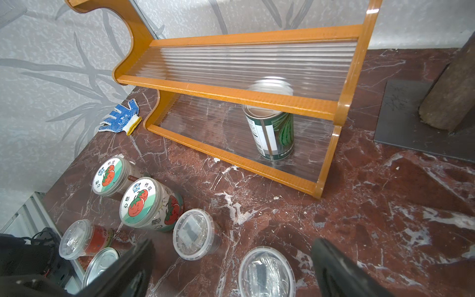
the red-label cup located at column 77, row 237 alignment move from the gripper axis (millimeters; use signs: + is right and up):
[-320, -215]
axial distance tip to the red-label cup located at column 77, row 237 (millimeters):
165
